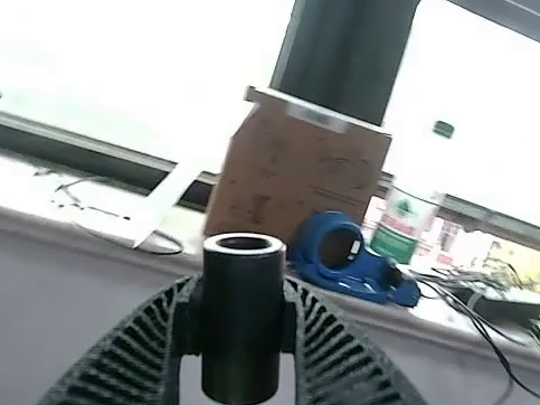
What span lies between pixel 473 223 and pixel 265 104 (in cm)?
47.4

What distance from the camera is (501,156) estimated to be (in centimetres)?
85.9

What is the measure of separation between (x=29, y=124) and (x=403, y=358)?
638 mm

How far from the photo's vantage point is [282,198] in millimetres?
626

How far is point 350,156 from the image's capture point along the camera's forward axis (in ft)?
2.105

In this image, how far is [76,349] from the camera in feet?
1.868

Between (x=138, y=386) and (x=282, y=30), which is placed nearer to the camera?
(x=138, y=386)

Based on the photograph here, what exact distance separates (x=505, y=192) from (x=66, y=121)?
28.79 inches

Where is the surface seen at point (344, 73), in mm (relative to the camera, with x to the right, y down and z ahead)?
(113, -195, 773)

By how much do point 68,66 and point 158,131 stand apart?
16.4 cm

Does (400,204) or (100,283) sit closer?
(100,283)

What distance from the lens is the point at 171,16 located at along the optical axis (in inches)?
31.00

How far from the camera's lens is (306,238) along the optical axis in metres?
0.631

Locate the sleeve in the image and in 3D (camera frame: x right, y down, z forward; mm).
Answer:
[242, 357], at (-7, 39, 128)

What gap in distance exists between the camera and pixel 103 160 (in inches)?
30.81

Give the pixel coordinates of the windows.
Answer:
[81, 22]

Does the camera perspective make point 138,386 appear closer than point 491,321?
Yes

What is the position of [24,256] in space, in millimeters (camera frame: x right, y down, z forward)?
(-263, 58, 538)

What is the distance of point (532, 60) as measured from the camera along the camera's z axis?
0.844m
